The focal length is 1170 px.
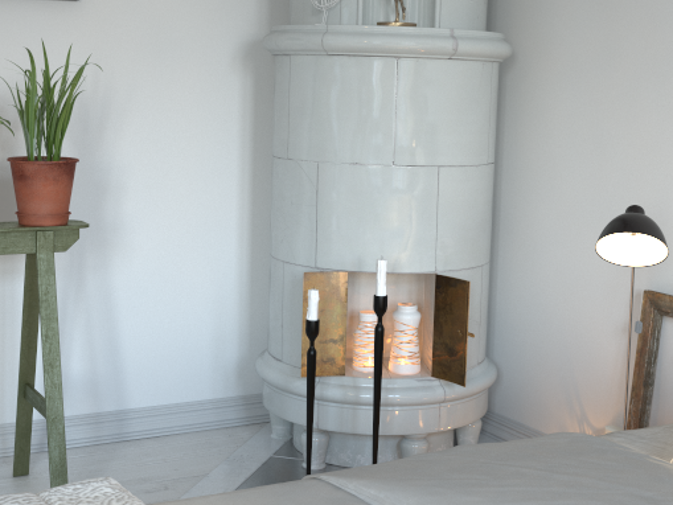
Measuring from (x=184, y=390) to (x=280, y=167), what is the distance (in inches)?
35.4

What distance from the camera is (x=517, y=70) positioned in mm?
3778

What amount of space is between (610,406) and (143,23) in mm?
1875

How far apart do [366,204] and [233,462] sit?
919 millimetres

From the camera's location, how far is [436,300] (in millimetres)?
3472

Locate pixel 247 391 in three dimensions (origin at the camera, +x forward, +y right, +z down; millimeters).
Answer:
(4105, -308, 485)

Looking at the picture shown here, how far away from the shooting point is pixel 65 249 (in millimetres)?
3198

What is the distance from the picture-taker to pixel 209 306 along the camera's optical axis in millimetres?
3989

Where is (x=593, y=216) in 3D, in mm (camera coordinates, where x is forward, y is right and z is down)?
(3497, 769, -109)

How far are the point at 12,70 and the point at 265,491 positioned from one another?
210 centimetres

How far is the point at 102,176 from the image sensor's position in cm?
374

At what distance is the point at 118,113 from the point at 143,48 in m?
0.22

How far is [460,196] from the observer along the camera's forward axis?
3.48 meters

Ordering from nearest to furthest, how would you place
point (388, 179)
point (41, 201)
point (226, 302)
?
point (41, 201), point (388, 179), point (226, 302)

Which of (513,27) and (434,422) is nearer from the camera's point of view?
(434,422)

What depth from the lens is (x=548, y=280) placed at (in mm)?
3697

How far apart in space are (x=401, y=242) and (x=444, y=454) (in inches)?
56.7

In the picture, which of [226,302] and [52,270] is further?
[226,302]

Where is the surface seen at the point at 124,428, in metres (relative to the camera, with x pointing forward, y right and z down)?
(3.86, -0.69, 0.57)

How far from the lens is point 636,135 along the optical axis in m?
3.32

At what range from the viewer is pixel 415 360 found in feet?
11.6

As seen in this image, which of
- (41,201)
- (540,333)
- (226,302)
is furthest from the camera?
(226,302)

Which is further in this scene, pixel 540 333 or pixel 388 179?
pixel 540 333
